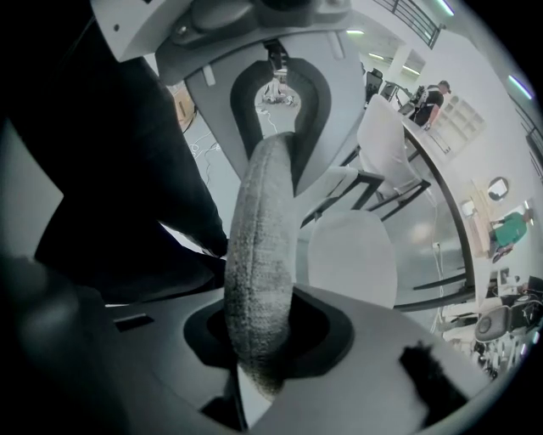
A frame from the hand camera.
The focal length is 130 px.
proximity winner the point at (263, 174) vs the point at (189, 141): point at (263, 174)
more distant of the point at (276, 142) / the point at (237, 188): point at (237, 188)
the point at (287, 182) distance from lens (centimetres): 7.8
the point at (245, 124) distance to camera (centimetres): 7.0
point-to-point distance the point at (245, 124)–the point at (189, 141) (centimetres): 174.6
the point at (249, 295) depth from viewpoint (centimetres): 5.1
